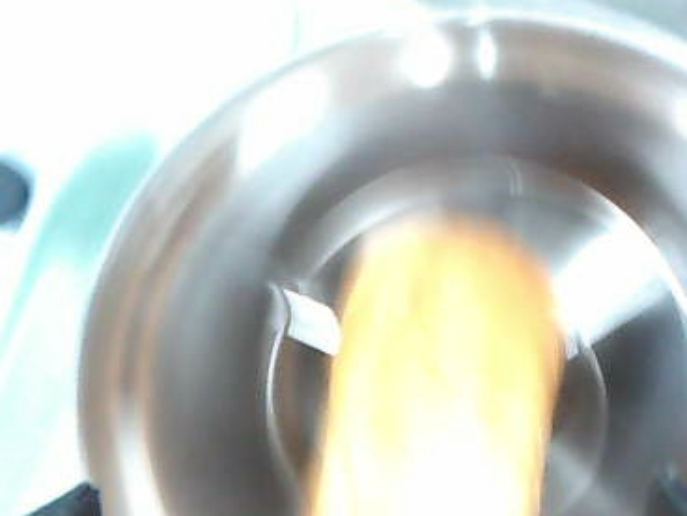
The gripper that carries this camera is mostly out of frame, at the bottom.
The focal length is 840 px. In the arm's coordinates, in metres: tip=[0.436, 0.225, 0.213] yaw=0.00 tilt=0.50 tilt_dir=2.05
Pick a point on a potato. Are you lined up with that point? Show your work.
Potato: pixel (430, 440)
Where the gripper would land: (431, 471)
Gap right in the image: about 0.000 m
Gap up in the image: about 0.006 m
Image right, in the arm's axes = (cos(yaw), sin(yaw)) = (cos(0.00), sin(0.00)) = (1.000, 0.000)
Image up, in the arm's axes = (-sin(yaw), cos(yaw)) = (0.000, 1.000)
Move = gap right * image right + gap up * image up = 0.000 * (1.000, 0.000) + 0.006 * (0.000, 1.000) = (0.000, 0.006) m
New position = tip + move = (0.436, 0.225) + (0.000, 0.006) = (0.436, 0.231) m
Distance to move = sqrt(0.000^2 + 0.006^2) = 0.006 m
Lined up (within 0.02 m)? 0.006 < 0.02, so yes
